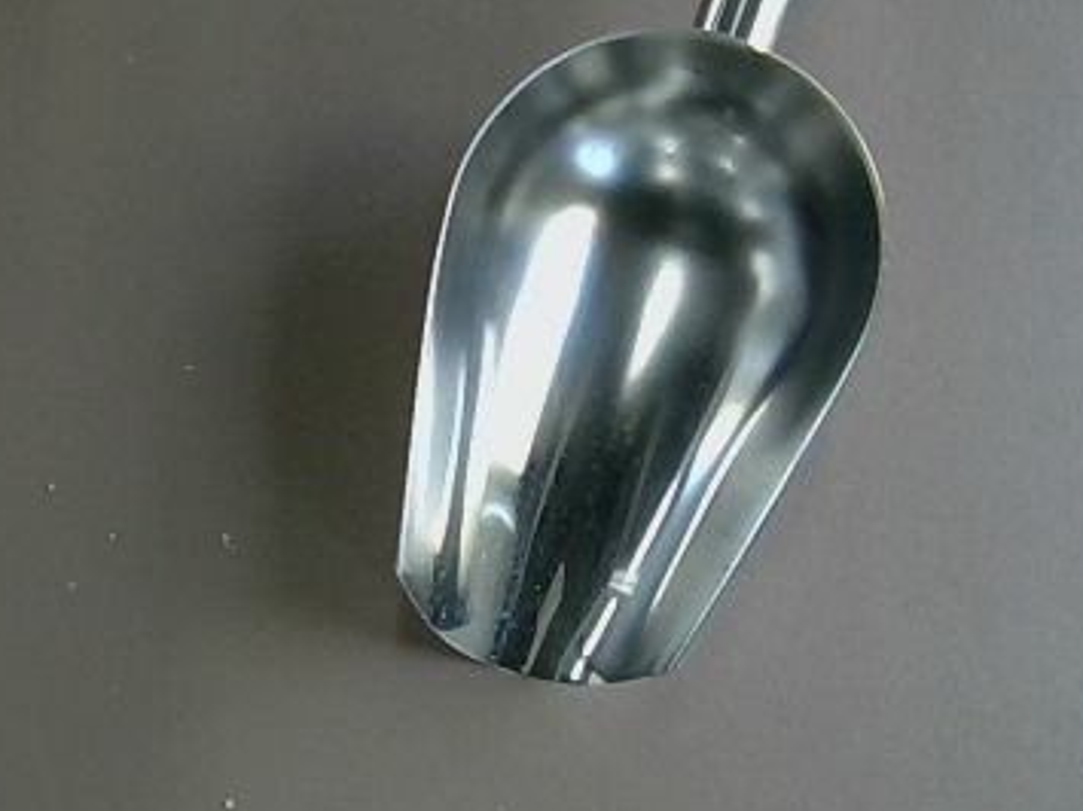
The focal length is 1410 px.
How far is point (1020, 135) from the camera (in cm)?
35.4
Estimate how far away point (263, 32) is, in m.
0.346
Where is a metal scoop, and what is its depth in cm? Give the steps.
Position in the image: (660, 248)
Endpoints: (443, 230), (874, 291)
Apparent span = sqrt((874 - 443)^2 + (291 - 230)^2) = 435 px
Physical span ≈ 9.6 cm
Distance = focal length * physical span / apparent span = 1410 * 9.6 / 435 = 31.1 cm
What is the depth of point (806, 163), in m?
0.308
